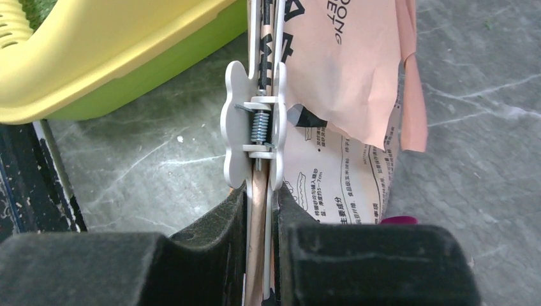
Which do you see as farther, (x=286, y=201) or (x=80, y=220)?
(x=80, y=220)

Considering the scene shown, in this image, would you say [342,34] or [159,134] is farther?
[159,134]

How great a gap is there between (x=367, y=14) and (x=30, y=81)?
254mm

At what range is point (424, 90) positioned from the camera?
27.4 centimetres

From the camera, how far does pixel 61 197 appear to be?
0.993 feet

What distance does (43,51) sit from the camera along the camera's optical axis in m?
0.204

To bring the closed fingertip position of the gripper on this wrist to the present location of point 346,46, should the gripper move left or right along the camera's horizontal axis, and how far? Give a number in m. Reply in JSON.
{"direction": "right", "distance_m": 0.047}

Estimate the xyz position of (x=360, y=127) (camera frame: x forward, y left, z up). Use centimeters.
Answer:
(16.2, -5.0, 1.4)

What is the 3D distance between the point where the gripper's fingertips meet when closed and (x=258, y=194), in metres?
0.031

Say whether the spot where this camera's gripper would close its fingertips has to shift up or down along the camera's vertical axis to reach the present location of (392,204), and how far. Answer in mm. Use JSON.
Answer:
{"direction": "down", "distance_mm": 31}

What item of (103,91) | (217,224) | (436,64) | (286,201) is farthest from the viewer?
(436,64)

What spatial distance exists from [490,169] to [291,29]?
9.24 inches

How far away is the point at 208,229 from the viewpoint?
8.3 centimetres

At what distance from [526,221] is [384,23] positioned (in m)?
0.223

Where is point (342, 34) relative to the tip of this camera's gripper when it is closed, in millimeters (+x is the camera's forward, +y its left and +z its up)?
(10, -44, 86)

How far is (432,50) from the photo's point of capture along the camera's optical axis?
28.0cm

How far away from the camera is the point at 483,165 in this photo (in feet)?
0.837

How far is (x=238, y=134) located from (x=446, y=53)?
269mm

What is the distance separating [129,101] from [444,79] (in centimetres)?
33.4

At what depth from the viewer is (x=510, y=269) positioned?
0.780 ft

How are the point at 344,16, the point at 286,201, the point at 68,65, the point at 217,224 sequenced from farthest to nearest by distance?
the point at 68,65 > the point at 344,16 > the point at 286,201 > the point at 217,224

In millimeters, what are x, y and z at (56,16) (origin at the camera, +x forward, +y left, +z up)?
(194, 155, 95)

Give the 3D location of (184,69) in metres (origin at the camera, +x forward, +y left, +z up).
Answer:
(0.305, 0.101, 0.091)

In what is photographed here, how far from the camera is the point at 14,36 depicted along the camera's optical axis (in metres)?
0.243

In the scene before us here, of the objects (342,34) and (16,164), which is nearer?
(342,34)

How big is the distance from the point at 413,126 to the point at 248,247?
0.133 m

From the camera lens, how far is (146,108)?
1.016 feet
